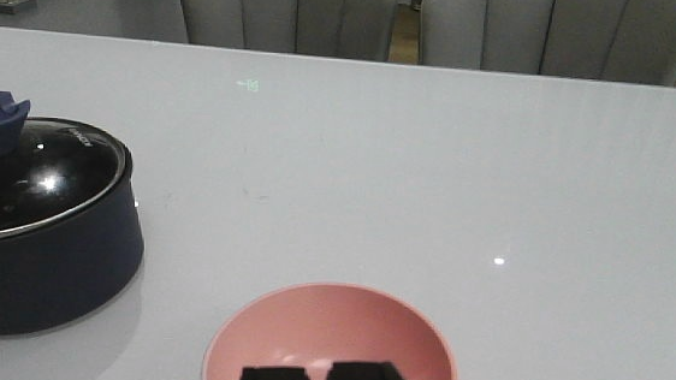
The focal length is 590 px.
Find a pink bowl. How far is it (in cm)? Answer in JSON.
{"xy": [309, 326], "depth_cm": 37.4}
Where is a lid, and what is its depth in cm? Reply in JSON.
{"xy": [65, 164], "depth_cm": 42.7}
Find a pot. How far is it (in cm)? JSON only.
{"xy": [34, 236], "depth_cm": 37.0}
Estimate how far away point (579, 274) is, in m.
0.461
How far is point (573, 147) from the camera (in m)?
0.629
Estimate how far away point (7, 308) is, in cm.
39.6
